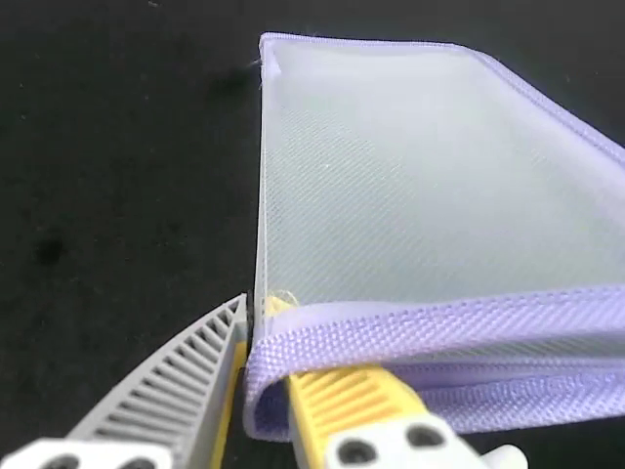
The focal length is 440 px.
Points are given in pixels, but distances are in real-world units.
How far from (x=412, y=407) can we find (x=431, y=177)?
182mm

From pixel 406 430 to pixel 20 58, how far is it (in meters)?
0.31

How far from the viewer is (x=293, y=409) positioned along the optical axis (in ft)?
0.31

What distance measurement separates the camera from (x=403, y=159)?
25.7 cm

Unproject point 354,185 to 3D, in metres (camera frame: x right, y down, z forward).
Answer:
(0.023, -0.028, 0.246)

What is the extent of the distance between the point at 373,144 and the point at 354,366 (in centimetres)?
18.6

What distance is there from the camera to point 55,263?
0.667 ft

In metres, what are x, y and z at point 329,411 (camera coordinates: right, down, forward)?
(0.004, 0.035, 0.089)

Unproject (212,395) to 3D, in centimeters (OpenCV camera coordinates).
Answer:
(-2.2, 3.5, 9.8)

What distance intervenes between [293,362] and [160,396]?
0.096 feet

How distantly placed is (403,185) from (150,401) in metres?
0.19

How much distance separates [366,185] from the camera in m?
0.25

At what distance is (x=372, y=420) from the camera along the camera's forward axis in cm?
8.5

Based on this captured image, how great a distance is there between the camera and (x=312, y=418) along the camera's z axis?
0.09 m

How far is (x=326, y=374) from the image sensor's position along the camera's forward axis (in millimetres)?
99

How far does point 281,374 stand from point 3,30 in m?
0.31

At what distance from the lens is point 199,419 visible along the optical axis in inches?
3.50

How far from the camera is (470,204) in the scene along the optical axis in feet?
0.78

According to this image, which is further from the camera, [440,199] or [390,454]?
[440,199]
